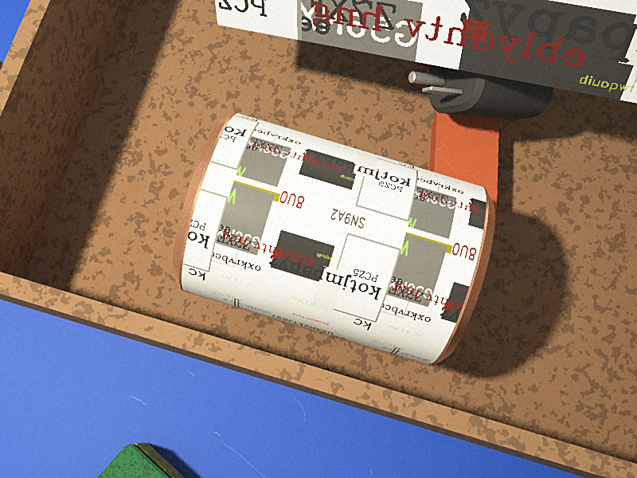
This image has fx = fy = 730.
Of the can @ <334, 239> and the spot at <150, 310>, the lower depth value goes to the can @ <334, 239>.
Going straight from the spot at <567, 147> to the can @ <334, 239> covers 15.7 cm.
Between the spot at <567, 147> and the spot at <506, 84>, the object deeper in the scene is the spot at <567, 147>.
